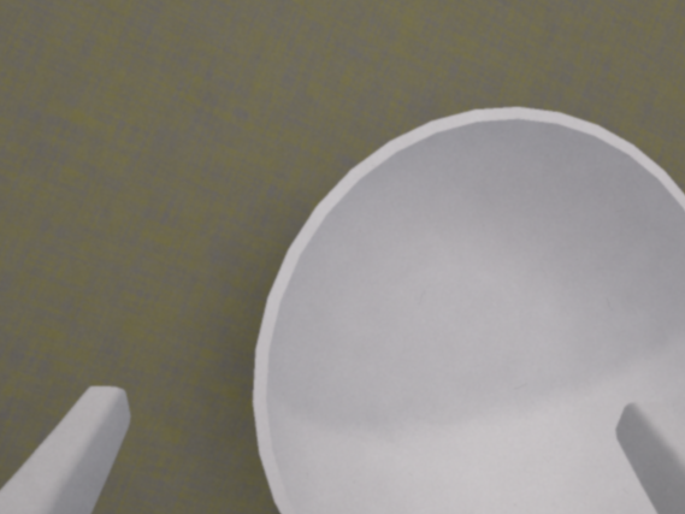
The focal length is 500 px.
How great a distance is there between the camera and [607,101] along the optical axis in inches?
7.60

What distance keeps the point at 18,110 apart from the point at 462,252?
5.80 inches

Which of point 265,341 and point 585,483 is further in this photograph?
point 585,483

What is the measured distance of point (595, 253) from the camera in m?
0.168

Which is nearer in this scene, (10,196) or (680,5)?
(10,196)

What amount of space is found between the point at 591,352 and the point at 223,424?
0.421ft

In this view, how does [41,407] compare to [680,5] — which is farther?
[680,5]

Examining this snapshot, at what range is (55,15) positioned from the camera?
15.0 centimetres

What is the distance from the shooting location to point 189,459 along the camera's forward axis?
161mm

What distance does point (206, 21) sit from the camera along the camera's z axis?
16.0 cm

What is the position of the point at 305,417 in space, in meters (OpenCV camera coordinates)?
(-0.011, 0.046, 0.144)

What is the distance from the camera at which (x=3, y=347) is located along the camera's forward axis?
0.486 ft

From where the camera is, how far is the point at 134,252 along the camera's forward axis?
0.156 m

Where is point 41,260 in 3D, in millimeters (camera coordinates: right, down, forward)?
(-91, 1, 150)

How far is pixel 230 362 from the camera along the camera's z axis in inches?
6.42

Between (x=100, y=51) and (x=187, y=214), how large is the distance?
5.6 centimetres

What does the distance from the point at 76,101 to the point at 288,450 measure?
12.0 centimetres
